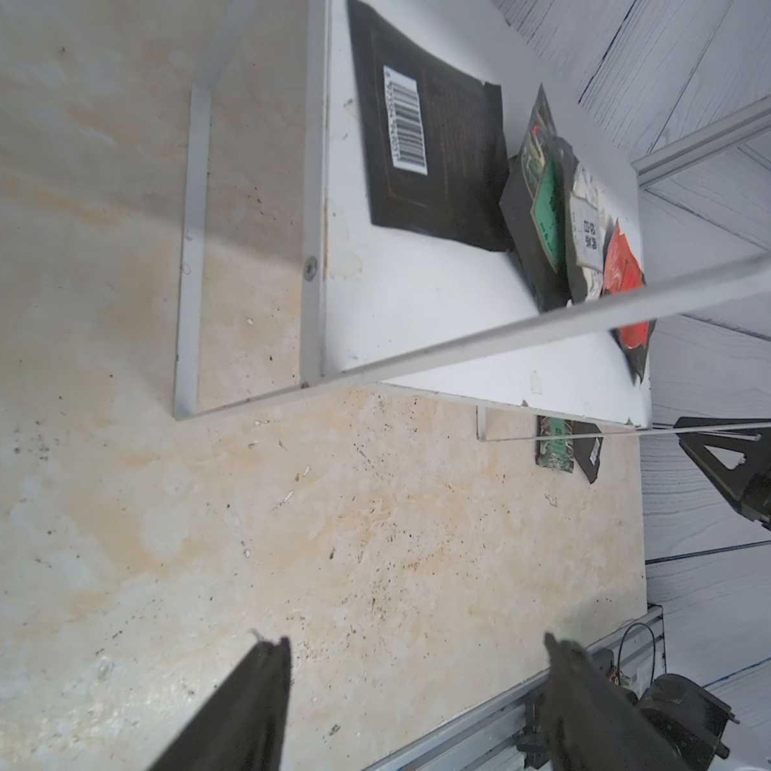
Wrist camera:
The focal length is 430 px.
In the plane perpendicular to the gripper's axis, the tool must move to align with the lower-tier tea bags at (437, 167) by 1 in to the right and 4 in up.
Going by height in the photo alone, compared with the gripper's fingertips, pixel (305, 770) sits lower.
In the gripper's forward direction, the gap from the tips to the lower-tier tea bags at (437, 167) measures 5 in.
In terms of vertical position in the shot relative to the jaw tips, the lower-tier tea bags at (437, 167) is further up.
